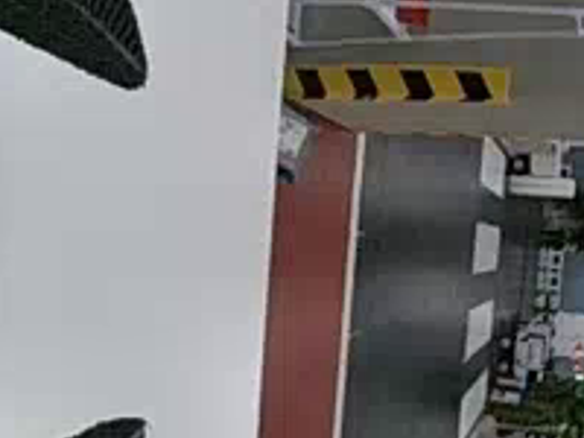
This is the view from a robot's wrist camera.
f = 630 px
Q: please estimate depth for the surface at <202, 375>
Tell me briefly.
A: I'd say 1.5 ft.
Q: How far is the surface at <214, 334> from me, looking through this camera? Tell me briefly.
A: Around 1.6 ft.
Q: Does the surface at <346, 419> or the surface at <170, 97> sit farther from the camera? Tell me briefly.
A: Looks like the surface at <346, 419>.
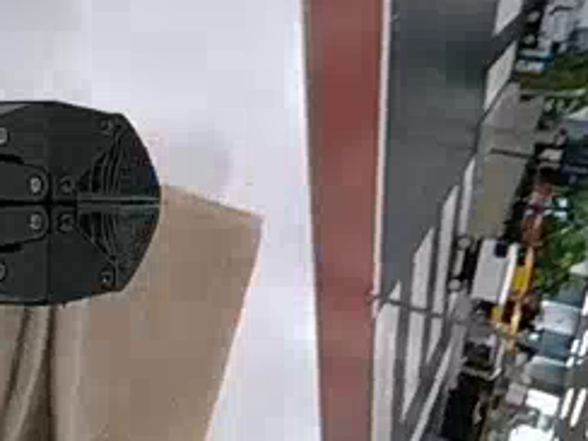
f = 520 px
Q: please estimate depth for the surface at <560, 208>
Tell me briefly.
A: I'd say 35.0 ft.
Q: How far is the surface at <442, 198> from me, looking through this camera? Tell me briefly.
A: Around 17.2 ft.
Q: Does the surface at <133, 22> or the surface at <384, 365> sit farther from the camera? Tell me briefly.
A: Looks like the surface at <384, 365>.
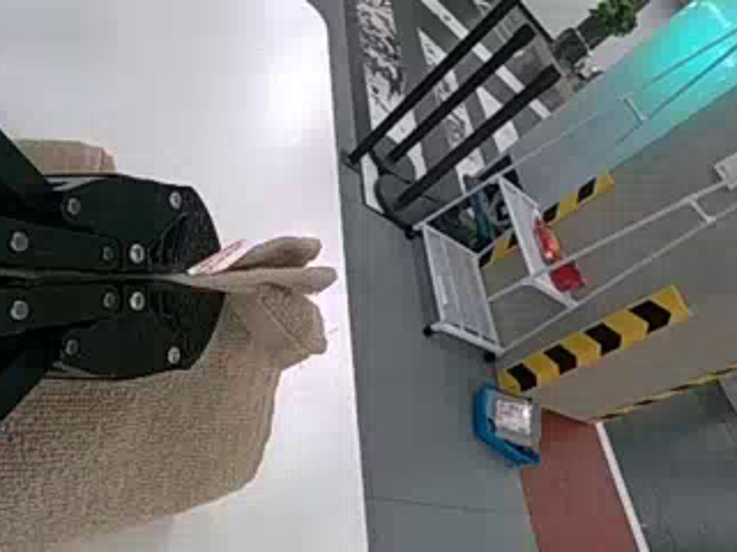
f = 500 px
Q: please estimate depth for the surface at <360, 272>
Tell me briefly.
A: I'd say 6.2 ft.
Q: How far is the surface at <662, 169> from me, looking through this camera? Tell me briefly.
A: Around 6.2 ft.
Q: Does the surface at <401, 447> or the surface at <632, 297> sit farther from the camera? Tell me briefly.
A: Looks like the surface at <632, 297>.
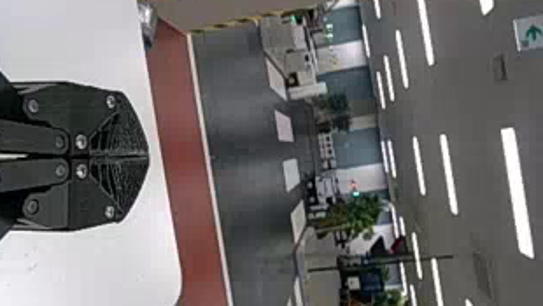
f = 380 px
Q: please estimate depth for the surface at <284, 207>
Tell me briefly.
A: I'd say 20.7 ft.
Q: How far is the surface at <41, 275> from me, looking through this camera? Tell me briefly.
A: Around 1.1 ft.
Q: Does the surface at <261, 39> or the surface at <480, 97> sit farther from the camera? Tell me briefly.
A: Looks like the surface at <261, 39>.
